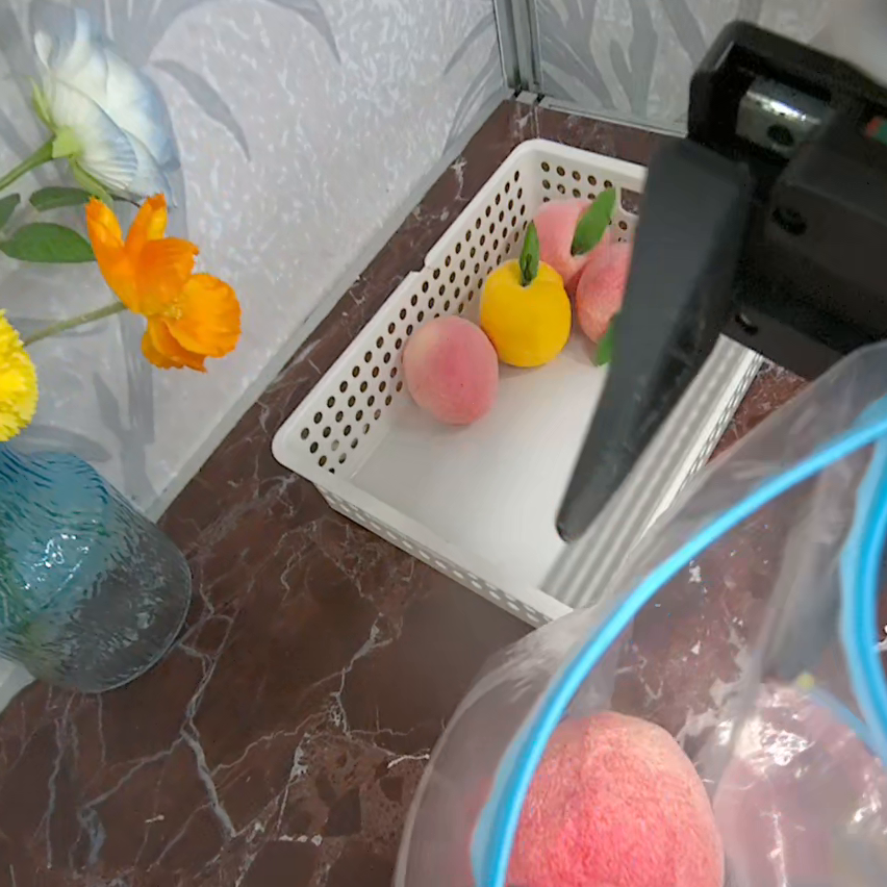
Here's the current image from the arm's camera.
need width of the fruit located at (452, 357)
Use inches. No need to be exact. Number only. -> 3
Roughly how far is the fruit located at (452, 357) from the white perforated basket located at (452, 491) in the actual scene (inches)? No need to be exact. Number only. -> 4
